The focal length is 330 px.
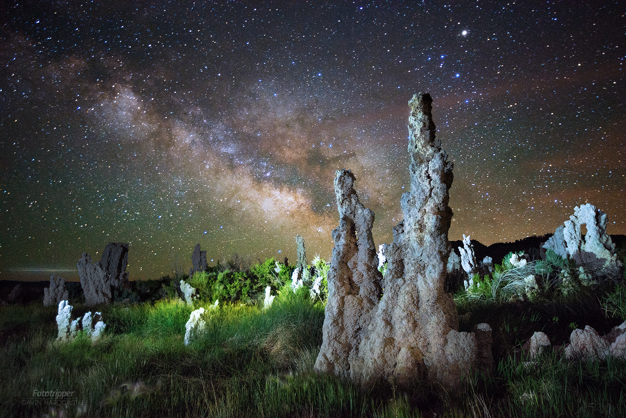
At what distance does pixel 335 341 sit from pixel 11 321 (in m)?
11.8

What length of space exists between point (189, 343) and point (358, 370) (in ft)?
13.7

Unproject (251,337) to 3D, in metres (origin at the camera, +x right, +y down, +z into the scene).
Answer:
(-1.31, 2.74, 7.15)

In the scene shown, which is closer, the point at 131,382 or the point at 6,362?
the point at 131,382

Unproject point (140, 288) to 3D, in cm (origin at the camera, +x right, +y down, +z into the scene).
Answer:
(-875, 404, 1695)

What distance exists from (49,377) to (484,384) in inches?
252

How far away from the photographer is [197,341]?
7.09m

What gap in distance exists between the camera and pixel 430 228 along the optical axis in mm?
4574

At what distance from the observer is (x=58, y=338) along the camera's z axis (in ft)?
26.9

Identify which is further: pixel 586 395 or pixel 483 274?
pixel 483 274

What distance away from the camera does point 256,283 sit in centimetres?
1379

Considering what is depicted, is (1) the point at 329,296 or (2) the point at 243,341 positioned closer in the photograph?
(1) the point at 329,296

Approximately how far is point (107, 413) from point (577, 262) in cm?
1167

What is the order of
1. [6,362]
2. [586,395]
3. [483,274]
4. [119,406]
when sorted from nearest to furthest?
[586,395], [119,406], [6,362], [483,274]

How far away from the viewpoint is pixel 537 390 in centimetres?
347

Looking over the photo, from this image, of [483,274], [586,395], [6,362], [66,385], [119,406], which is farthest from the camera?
[483,274]

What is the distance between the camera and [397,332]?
461 cm

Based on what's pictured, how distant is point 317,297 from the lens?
32.9ft

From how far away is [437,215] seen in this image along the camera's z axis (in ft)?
14.8

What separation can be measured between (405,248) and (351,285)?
1.20 metres

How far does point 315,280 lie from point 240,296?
405 centimetres

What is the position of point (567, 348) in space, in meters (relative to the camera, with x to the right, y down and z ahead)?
(3.30, 1.81, 4.34)

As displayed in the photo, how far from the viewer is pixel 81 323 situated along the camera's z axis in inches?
352
